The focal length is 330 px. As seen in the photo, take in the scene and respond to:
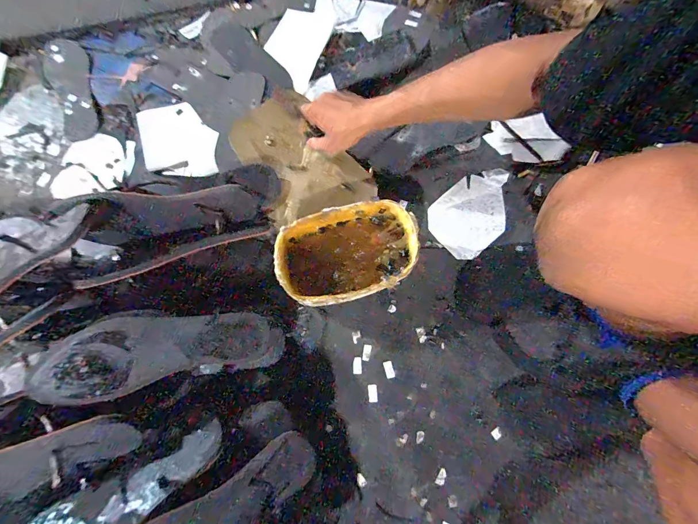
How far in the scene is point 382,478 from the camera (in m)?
0.475

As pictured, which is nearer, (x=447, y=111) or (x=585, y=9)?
(x=447, y=111)

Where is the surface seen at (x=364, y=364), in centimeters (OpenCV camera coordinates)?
(2.3, 15.8, 50.9)

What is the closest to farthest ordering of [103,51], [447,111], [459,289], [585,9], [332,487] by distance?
[447,111], [332,487], [459,289], [585,9], [103,51]

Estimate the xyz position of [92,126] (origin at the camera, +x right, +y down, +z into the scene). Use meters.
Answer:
(-0.485, -0.255, 0.624)

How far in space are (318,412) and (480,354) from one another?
0.258 metres

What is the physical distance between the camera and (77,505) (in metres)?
0.348

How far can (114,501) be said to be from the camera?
34.7cm

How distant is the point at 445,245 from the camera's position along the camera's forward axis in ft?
1.776

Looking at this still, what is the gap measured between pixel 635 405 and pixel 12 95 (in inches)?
44.12

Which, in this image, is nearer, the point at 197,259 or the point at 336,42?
the point at 197,259

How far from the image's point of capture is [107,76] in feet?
2.109

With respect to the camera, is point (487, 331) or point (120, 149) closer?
point (487, 331)

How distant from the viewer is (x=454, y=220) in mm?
552

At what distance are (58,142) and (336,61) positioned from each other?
543 mm

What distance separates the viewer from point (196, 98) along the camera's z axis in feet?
2.039

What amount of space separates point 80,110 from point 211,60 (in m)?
0.266

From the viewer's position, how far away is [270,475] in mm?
434

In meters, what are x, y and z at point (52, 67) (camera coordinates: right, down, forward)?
(-0.578, -0.379, 0.643)

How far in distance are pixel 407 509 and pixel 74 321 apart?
0.503m

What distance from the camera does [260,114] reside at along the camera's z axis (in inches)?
23.44

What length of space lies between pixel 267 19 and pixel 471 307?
688 millimetres

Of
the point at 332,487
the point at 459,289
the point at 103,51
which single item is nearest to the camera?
the point at 332,487
